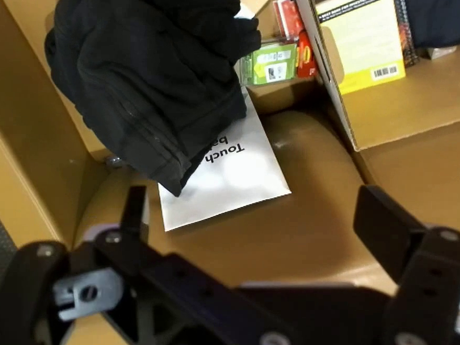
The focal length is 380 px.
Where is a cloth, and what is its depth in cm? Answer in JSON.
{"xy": [154, 69], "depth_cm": 63.9}
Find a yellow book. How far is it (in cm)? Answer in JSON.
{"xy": [363, 37], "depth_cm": 72.3}
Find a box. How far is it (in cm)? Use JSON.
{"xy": [447, 95], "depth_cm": 67.2}
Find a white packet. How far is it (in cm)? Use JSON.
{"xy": [227, 184], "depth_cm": 69.6}
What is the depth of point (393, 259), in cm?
13.4
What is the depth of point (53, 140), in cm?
81.0
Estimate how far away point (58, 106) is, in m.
0.87
